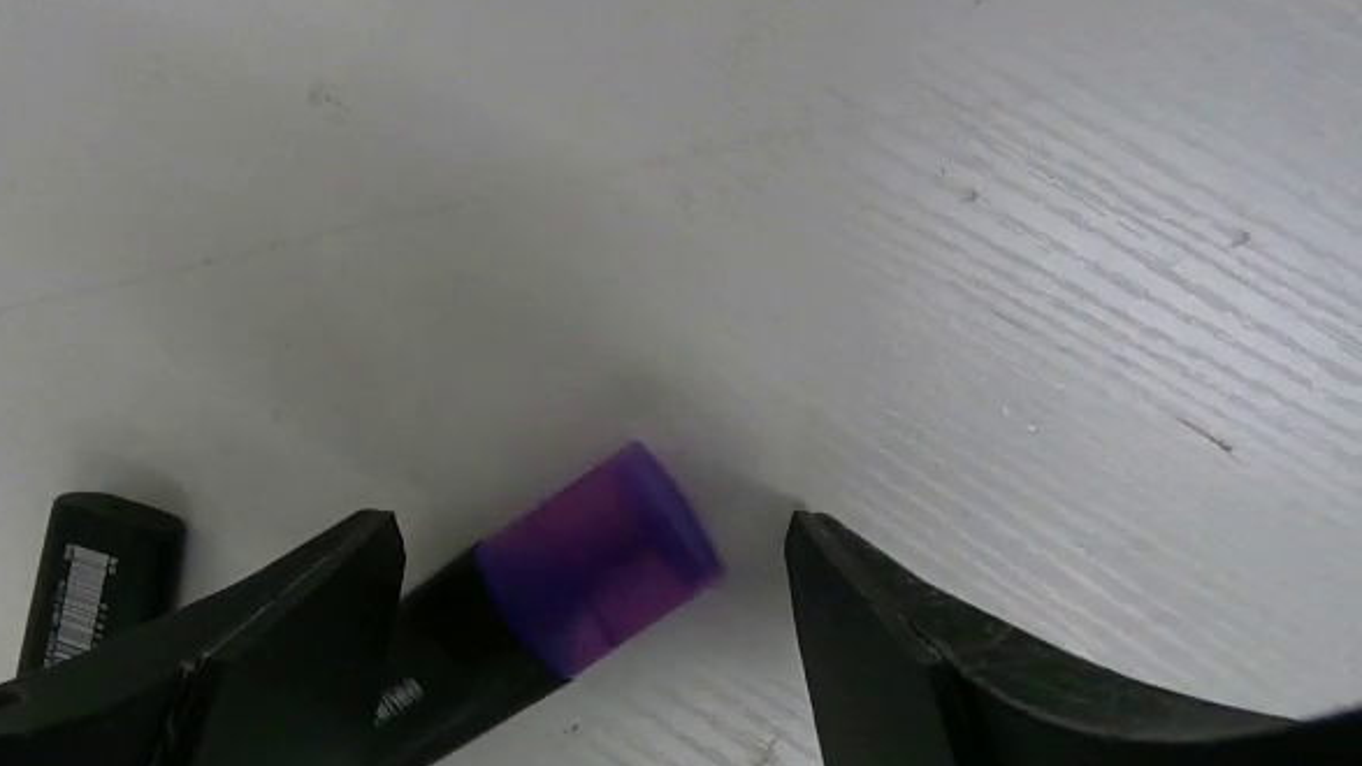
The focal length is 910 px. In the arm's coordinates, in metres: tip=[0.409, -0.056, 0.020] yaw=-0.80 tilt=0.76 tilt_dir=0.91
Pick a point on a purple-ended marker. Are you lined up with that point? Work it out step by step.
Purple-ended marker: at (611, 555)
Going straight down, the gripper lands at: (590, 529)
Offset right in the image: about 0.006 m
Offset up in the image: about 0.000 m
Image right, in the arm's axes = (cos(yaw), sin(yaw)) = (cos(-0.80), sin(-0.80)) = (0.697, -0.717)
Image up, in the arm's axes = (-sin(yaw), cos(yaw)) = (0.717, 0.697)
Move = offset right * image right + offset up * image up = 0.006 * (0.697, -0.717) + 0.000 * (0.717, 0.697) = (0.004, -0.004) m
New position = tip + move = (0.409, -0.056) + (0.004, -0.004) = (0.413, -0.060) m
Length of the move = sqrt(0.004^2 + (-0.004)^2) = 0.006 m
Lined up (within 0.02 m)? 0.006 < 0.02, so yes
